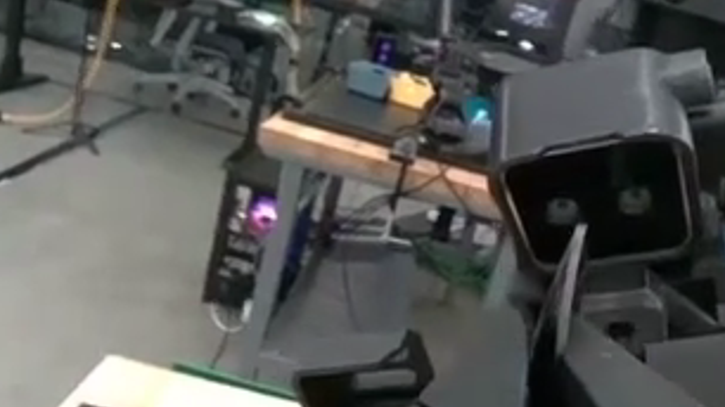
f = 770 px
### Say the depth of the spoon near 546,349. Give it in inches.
3.6 in or so.

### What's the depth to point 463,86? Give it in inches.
Depth: 93.9 in.

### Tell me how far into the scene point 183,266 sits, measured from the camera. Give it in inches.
Depth: 116.2 in.

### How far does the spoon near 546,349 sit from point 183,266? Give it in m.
That's roughly 2.947 m.

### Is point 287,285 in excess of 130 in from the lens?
no

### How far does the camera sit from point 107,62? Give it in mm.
Its depth is about 4997 mm.

